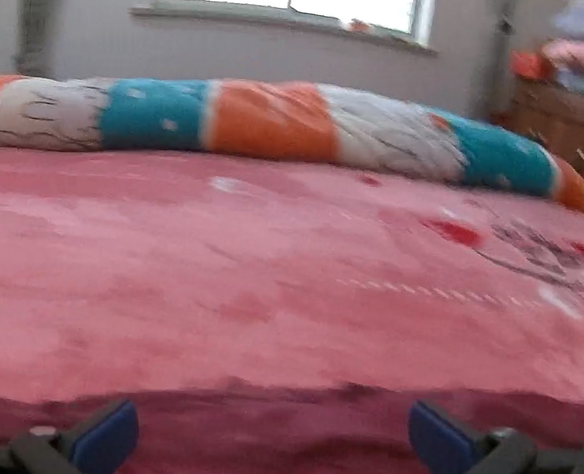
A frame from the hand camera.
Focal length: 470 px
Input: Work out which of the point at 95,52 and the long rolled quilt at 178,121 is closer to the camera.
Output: long rolled quilt at 178,121
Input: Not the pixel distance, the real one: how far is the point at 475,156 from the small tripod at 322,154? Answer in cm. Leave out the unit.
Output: not in the image
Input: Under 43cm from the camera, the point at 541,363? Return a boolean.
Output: true
